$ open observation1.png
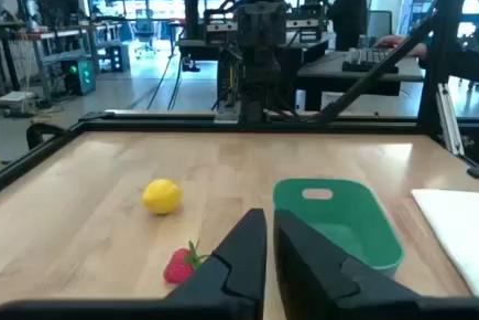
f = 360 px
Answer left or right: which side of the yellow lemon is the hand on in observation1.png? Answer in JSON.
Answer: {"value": "right"}
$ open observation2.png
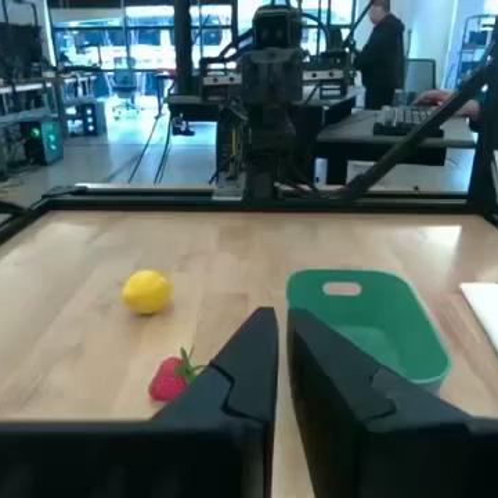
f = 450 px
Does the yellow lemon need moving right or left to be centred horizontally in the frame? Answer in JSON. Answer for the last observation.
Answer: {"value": "right"}
